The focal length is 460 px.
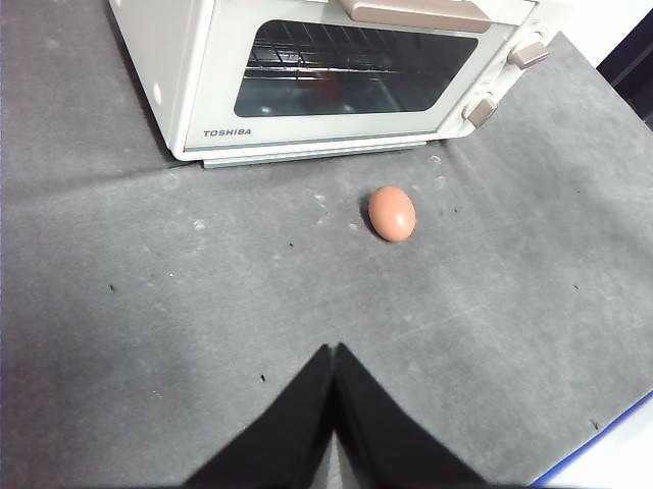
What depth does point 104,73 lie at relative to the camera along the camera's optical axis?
439mm

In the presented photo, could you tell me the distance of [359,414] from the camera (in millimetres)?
83

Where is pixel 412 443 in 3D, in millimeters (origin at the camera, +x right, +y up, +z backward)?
(12, -31, -73)

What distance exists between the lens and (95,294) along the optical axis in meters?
0.324

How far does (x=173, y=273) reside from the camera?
0.356 m

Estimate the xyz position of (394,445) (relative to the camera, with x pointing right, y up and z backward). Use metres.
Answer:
(0.009, -0.032, -0.073)

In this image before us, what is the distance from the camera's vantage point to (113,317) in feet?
1.053

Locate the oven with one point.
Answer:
[337, 71]

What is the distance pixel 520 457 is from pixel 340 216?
10.42 inches

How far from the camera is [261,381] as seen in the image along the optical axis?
0.337 m

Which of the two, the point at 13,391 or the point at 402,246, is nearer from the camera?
the point at 13,391

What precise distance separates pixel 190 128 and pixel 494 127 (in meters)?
0.471

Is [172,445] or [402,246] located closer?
[172,445]

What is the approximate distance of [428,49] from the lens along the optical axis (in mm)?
420

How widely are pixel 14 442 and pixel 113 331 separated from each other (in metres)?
0.082

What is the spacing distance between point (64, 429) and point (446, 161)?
0.479m

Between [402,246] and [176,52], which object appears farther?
[402,246]

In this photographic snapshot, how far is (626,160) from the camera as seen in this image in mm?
791
